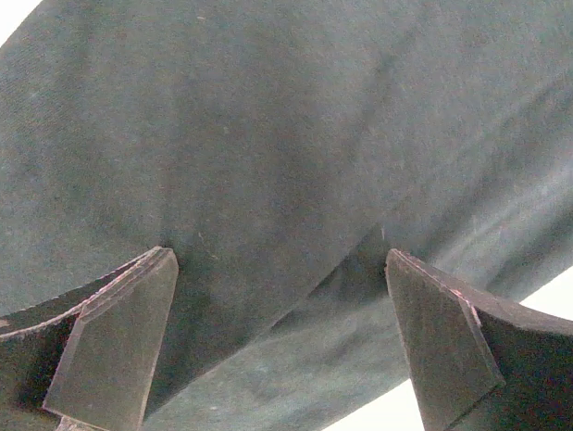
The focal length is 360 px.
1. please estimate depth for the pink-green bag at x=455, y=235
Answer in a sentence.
No pink-green bag in view, so I can't say.
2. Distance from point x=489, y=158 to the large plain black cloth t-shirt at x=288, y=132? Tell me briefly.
~0.080 meters
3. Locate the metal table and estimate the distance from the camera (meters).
This image doesn't seem to have a metal table in it.
